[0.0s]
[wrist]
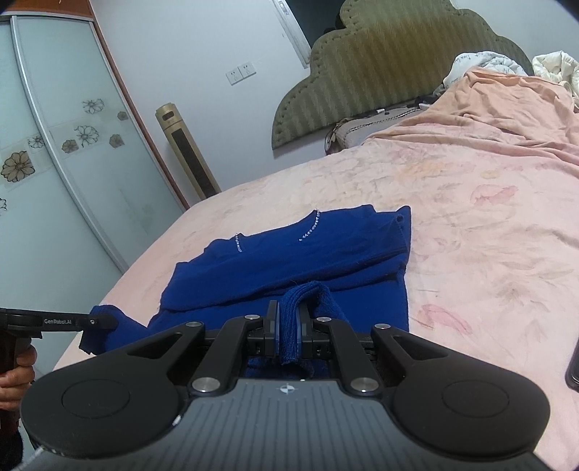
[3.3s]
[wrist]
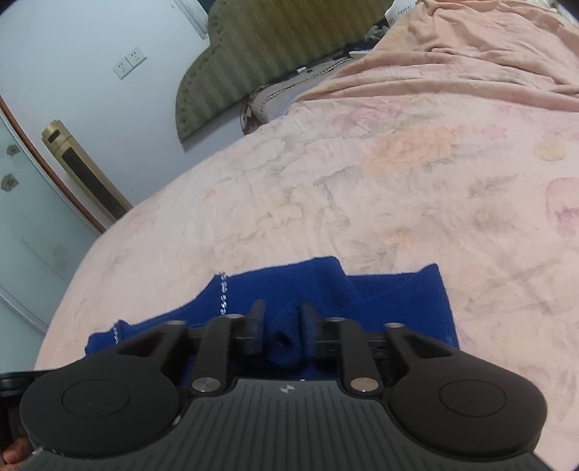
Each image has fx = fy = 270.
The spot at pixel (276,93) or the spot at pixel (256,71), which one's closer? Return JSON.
{"answer": "spot at pixel (276,93)"}
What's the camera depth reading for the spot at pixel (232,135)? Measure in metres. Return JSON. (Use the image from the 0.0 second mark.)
{"answer_m": 1.59}
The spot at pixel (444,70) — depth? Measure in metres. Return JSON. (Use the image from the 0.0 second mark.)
{"answer_m": 1.23}
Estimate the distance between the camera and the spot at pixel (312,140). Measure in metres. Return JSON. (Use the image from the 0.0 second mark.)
{"answer_m": 1.58}
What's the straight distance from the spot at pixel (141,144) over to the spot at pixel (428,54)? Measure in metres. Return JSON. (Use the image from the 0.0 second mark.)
{"answer_m": 1.94}
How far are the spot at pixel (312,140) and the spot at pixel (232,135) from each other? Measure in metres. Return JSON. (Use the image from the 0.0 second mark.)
{"answer_m": 0.51}
